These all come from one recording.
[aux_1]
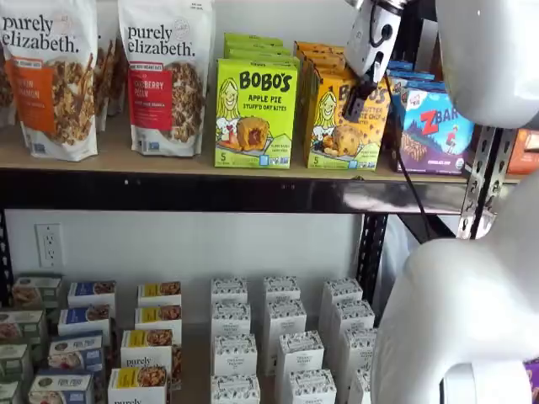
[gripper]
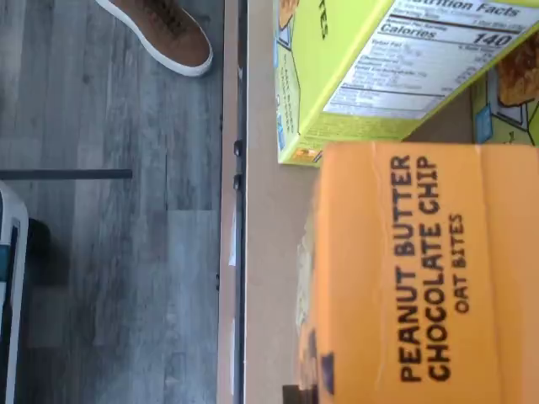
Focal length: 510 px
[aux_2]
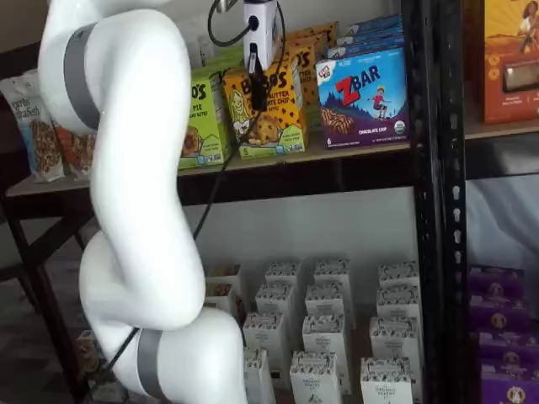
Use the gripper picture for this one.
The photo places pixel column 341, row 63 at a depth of 16.5 centimetres.
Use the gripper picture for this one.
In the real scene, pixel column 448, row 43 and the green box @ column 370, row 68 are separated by 2.5 centimetres, point to point.
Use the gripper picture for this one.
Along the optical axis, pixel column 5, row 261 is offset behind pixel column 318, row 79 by 40.4 centimetres.
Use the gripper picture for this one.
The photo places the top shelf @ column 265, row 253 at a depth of 25.5 centimetres.
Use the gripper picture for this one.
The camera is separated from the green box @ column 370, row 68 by 16.5 centimetres.
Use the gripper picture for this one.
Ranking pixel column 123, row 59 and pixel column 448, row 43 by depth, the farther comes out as pixel column 123, row 59.
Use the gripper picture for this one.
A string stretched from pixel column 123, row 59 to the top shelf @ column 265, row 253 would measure 91.2 centimetres.
